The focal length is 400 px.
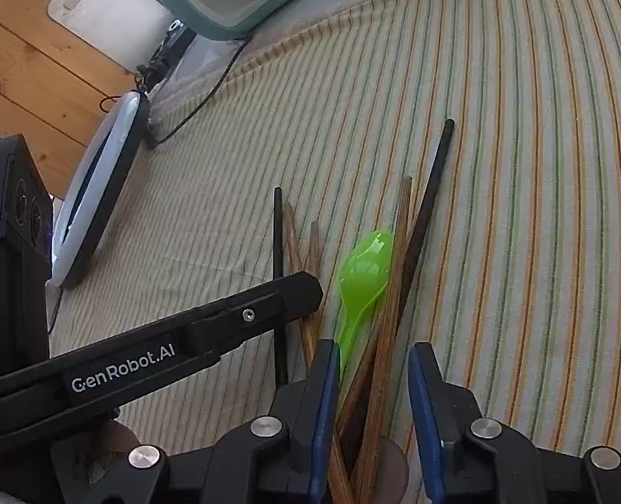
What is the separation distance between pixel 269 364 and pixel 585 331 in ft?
0.484

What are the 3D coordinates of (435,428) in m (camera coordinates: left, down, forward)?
(-0.025, 0.038, 0.076)

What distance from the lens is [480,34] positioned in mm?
190

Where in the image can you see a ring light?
[94,198]

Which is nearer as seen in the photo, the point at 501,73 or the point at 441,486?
the point at 441,486

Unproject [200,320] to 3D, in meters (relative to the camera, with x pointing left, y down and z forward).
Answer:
(0.038, 0.023, 0.133)

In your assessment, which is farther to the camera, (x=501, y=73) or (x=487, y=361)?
(x=501, y=73)

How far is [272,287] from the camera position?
0.165 meters

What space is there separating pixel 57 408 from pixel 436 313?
14.1cm

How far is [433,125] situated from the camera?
18.9cm

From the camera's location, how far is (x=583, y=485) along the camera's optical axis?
5.4cm

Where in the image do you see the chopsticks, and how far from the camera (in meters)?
(387, 315), 0.160 meters

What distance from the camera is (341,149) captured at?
0.731 ft

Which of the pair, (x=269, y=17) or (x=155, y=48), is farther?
(x=155, y=48)

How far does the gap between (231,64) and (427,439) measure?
363mm

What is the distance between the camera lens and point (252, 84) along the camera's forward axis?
1.054 feet

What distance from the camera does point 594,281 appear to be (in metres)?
0.118

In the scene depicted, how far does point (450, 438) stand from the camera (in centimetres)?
7.2

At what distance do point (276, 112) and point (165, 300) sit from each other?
0.517ft
